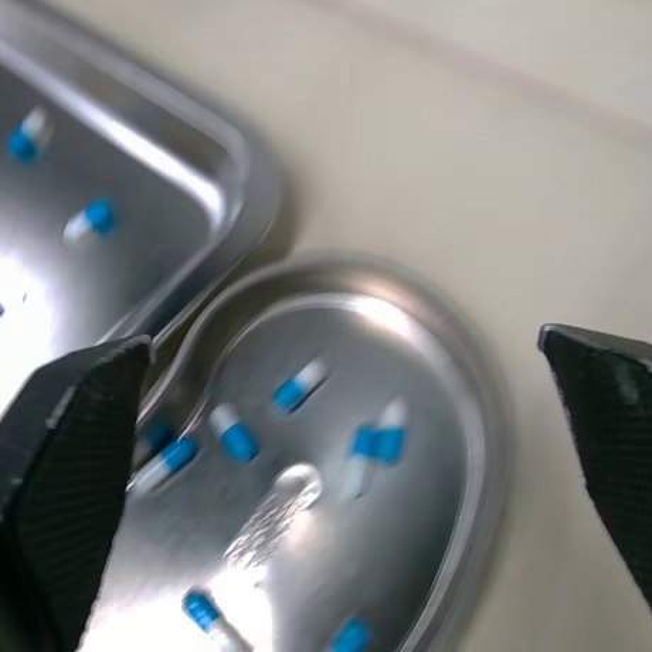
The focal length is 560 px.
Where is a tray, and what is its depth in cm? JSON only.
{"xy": [299, 563], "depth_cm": 16.5}
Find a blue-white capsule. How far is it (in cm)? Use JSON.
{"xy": [235, 438], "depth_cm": 17.9}
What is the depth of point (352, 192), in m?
0.222
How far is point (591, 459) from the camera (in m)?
0.086
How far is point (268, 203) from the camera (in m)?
0.202
